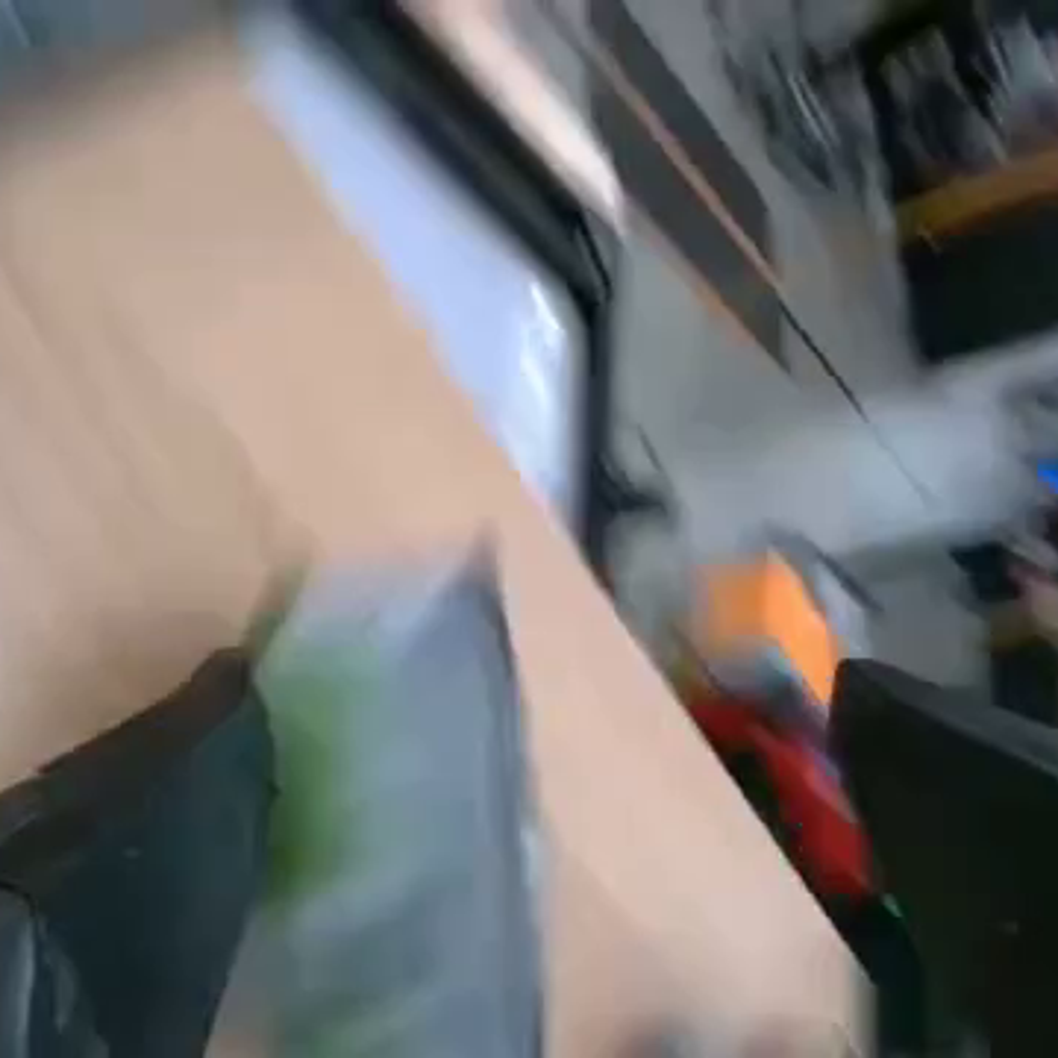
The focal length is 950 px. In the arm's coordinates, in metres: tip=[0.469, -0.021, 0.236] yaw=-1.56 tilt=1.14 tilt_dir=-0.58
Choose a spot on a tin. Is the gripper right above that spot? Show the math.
Tin: at (386, 780)
Where the gripper would land: (447, 727)
Error right in the image ≈ -0.005 m
Error up in the image ≈ -0.007 m
Image right, in the arm's axes = (cos(yaw), sin(yaw)) = (cos(-1.56), sin(-1.56)) = (0.011, -1.000)
Image up, in the arm's axes = (-sin(yaw), cos(yaw)) = (1.000, 0.011)
Move = error right × image right + error up × image up = -0.005 × (0.011, -1.000) + (-0.007) × (1.000, 0.011) = (-0.007, 0.005) m
New position = tip + move = (0.469, -0.021) + (-0.007, 0.005) = (0.462, -0.016) m
Length of the move = √((-0.007)² + 0.005²) = 0.009 m
Lined up (within 0.02 m)? 0.009 < 0.02, so yes
